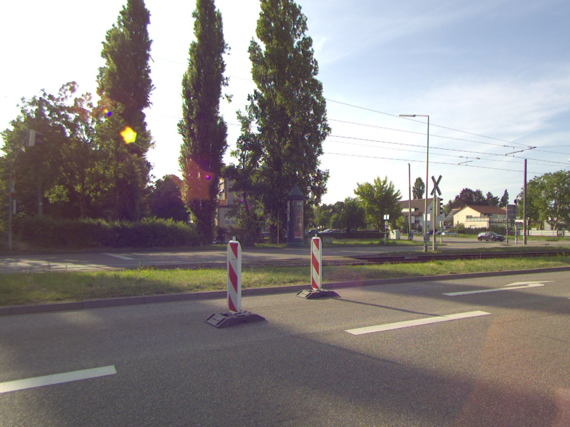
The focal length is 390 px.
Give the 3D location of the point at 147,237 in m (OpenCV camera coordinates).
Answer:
(-9.89, 1.66, 27.48)

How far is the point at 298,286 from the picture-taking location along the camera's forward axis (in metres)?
7.97

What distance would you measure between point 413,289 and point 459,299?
115cm

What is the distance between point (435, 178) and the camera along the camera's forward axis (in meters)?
24.7

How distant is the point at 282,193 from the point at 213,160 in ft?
29.1

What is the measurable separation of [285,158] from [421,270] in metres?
29.2

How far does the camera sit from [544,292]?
336 inches

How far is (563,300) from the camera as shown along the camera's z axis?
760 cm

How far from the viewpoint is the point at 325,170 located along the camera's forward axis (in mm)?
43012

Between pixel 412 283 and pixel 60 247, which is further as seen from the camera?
pixel 60 247

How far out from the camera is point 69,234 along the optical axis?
24.8 metres

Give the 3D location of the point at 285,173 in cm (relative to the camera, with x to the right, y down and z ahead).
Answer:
(4, -401, 4075)

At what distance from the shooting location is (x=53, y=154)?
22.3 metres

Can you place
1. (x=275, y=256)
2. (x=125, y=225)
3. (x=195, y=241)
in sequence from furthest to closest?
(x=195, y=241)
(x=125, y=225)
(x=275, y=256)

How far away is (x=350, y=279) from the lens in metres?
9.31

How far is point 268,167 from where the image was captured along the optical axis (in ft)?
140

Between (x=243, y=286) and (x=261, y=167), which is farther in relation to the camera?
(x=261, y=167)

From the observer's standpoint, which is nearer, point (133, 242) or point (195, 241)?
point (133, 242)

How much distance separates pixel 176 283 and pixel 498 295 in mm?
6710

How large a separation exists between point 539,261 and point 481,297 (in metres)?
8.28

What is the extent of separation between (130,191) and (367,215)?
136 ft

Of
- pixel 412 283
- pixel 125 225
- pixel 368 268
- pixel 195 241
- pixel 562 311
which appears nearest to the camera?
pixel 562 311

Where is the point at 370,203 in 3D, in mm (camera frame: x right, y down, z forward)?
(14833, -1711, 67572)
